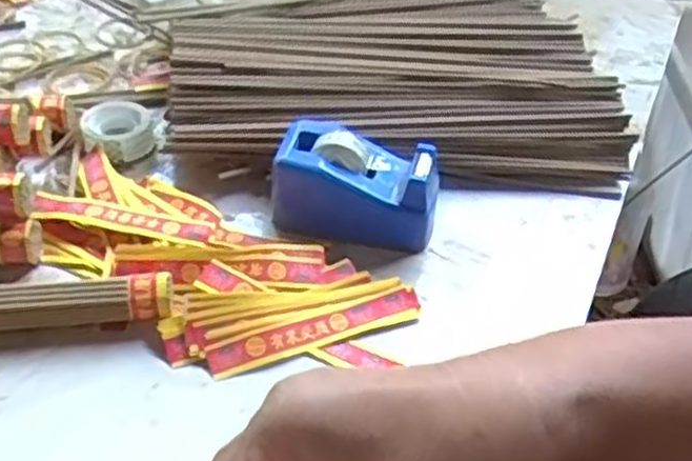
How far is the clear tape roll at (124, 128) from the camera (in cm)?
56.0
